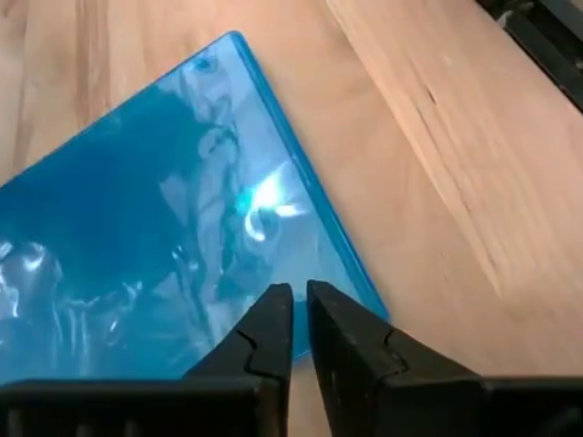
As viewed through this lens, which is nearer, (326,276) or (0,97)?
(326,276)

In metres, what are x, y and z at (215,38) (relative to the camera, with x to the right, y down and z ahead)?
(-0.035, -0.082, 0.177)

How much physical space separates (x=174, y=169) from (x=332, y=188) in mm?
85

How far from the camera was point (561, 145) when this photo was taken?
112 millimetres

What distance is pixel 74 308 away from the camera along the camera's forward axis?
0.562 feet

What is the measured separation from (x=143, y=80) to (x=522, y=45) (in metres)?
0.154

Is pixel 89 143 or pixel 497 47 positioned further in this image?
pixel 89 143

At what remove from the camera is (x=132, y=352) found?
149 mm

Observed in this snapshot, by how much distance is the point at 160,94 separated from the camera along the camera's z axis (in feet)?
0.615

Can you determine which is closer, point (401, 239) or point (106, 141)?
point (401, 239)

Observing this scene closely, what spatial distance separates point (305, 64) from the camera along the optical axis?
0.151 metres

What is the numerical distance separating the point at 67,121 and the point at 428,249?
180 mm

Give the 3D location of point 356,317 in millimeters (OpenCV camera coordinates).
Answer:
(13, 20, 82)

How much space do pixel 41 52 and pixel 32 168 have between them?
0.084 meters

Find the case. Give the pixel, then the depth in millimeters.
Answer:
[159, 231], 174 millimeters

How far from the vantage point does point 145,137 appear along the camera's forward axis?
187 mm

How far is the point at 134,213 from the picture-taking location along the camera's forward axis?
180mm

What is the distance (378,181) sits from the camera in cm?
12.4
